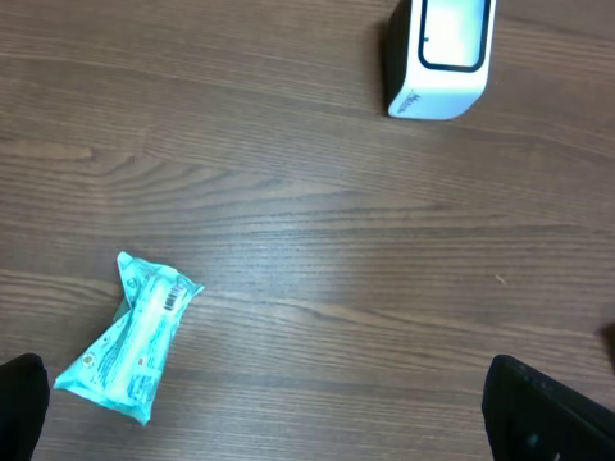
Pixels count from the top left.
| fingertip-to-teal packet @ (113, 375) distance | 11 inches |
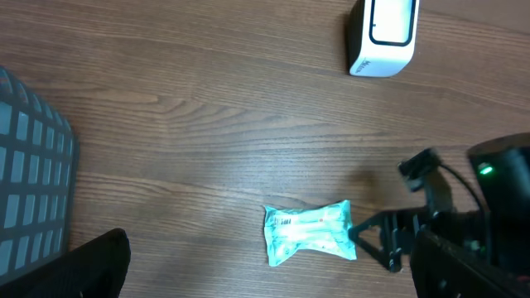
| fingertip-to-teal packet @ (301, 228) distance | 12 inches |
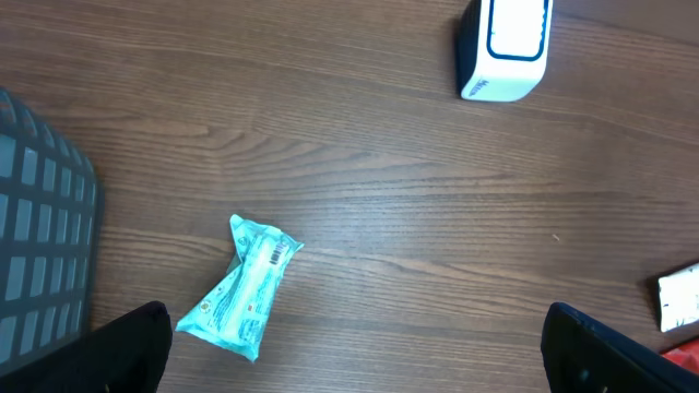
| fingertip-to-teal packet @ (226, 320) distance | 11 inches |
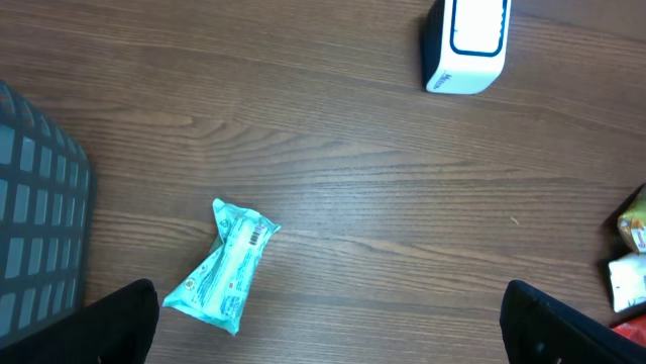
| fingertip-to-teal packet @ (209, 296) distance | 11 inches |
